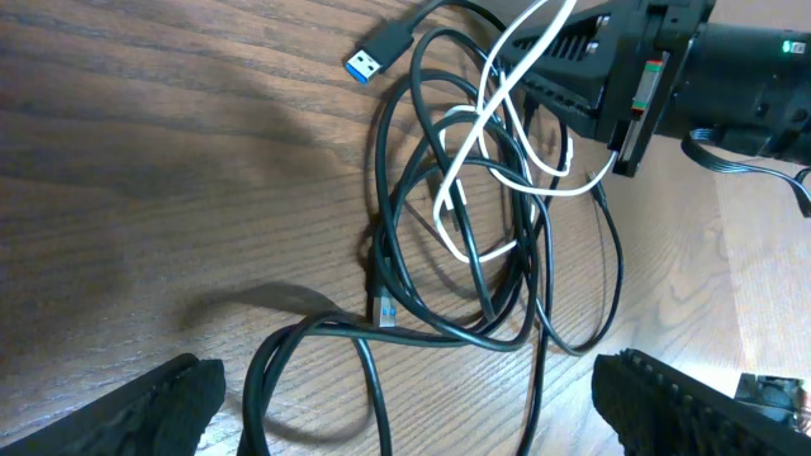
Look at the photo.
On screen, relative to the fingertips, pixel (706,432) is lower.
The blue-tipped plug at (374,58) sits 146 mm from the gripper's fingertips.
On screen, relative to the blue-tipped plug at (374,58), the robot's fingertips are lower.
